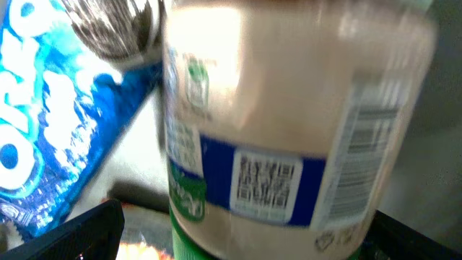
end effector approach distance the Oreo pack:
0.012 m
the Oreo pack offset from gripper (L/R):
left: 0.053 m
